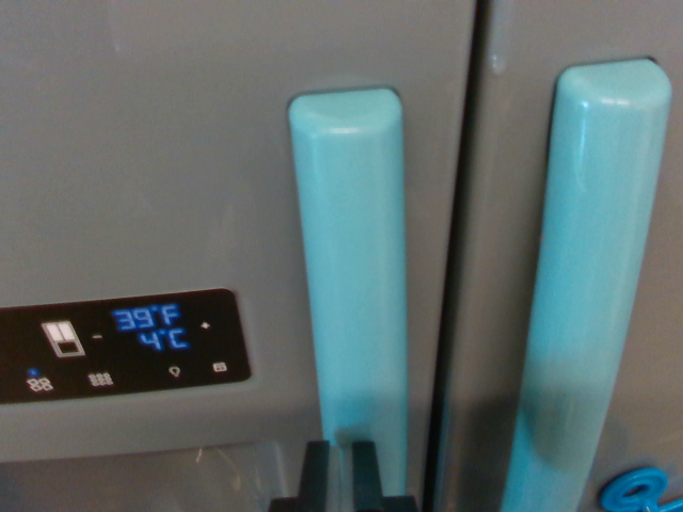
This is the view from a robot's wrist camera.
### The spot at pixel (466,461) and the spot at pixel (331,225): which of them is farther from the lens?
spot at pixel (466,461)

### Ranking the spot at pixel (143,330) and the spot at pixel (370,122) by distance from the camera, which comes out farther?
spot at pixel (143,330)

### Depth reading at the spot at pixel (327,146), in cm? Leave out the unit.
11.9

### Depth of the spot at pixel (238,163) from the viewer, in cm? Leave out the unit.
13.6

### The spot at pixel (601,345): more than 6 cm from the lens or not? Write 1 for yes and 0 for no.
1

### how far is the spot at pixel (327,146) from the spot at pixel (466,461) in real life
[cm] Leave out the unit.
11.7

